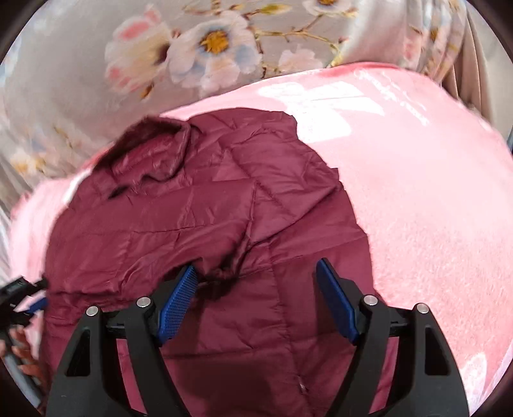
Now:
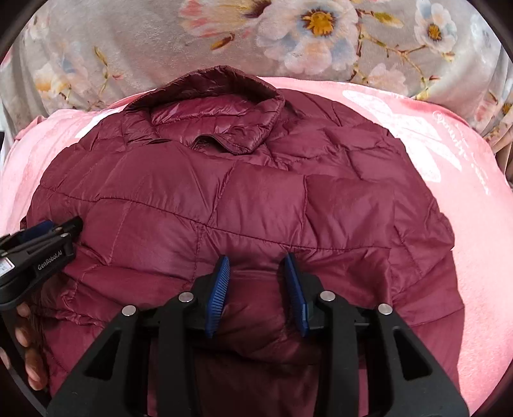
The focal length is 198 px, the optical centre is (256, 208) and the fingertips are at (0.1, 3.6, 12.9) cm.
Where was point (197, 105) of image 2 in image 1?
[139, 151]
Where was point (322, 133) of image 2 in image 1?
[217, 142]
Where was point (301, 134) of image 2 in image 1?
[205, 148]
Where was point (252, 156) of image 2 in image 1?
[173, 178]
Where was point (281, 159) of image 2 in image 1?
[189, 174]
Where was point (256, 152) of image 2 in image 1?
[176, 174]
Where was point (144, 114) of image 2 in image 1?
[106, 170]
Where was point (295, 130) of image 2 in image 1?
[201, 147]
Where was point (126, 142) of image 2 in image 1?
[99, 195]
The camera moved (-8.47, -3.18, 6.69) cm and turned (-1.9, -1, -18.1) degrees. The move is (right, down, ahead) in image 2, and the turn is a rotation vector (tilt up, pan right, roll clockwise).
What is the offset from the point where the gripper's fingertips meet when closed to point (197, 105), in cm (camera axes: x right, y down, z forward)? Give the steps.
In image 1: (139, 151)
Lens distortion: too large to triangulate
Depth by eye ≈ 24.7 cm
Right of the camera ≈ -8.5 cm
Down from the camera ≈ -14.7 cm
From the fingertips = (right, down, depth) - fingertips = (-8.5, -14.7, 24.7) - (0.1, 3.6, 12.9) = (-8.6, -18.3, 11.8) cm
Between the fingers? no
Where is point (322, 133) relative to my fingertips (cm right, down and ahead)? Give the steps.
In image 1: (217, 142)
Lens distortion: too large to triangulate
Depth by eye ≈ 18.8 cm
Right of the camera ≈ 6.9 cm
Down from the camera ≈ -7.8 cm
From the fingertips = (right, down, depth) - fingertips = (6.9, -7.8, 18.8) - (0.1, 3.6, 12.9) = (6.8, -11.4, 5.9) cm
Between the fingers? no
